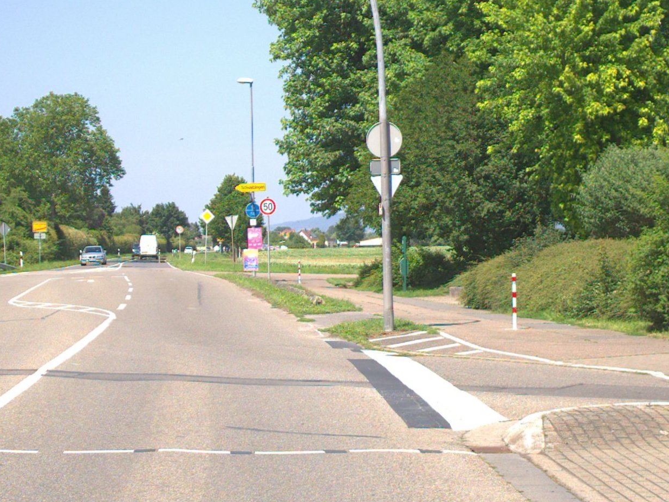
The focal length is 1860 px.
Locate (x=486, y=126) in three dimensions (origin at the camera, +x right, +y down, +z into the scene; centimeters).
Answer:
(467, -380, 5717)

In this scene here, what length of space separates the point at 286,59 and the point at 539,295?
35350mm

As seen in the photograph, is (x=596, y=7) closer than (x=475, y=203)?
Yes

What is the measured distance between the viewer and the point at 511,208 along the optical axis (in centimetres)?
5653

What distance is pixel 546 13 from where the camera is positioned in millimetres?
54499

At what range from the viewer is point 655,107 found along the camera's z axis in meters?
53.3

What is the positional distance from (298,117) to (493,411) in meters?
55.0

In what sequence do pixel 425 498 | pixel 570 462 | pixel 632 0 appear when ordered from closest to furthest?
1. pixel 425 498
2. pixel 570 462
3. pixel 632 0

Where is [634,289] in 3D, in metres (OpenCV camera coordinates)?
(5.38, 0.69, 33.42)

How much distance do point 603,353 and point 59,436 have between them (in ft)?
37.1

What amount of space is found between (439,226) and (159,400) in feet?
137

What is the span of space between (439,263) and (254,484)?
2084 inches

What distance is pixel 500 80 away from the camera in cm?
5453

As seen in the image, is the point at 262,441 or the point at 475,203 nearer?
the point at 262,441

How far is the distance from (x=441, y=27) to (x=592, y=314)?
105 ft

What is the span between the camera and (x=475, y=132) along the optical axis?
57830 mm

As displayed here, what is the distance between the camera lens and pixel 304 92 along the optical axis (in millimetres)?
70408

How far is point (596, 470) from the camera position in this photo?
40.5 feet

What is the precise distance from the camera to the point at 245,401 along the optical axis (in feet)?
57.3

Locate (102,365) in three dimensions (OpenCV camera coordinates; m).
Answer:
(-2.79, 1.36, 22.24)

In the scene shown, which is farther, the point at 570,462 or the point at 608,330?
the point at 608,330

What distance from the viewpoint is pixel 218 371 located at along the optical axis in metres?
21.3

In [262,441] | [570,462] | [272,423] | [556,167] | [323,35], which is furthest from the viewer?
[323,35]
